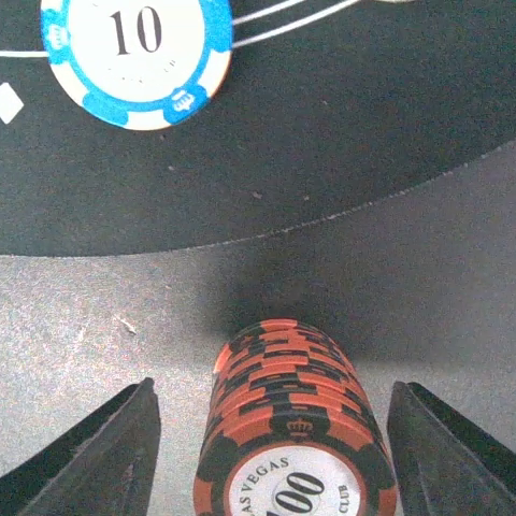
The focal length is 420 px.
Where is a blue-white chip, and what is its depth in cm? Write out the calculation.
Position in the image: (141, 63)
Edges: (51, 65), (228, 65)
Size in pixels = 228 − 51 = 177 px
Physical size ≈ 3.8 cm
Distance from the camera = focal length × physical size / size in pixels = 420 × 3.8 / 177 = 9.0 cm
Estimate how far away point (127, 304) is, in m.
0.119
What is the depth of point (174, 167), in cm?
10.7
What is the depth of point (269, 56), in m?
0.100
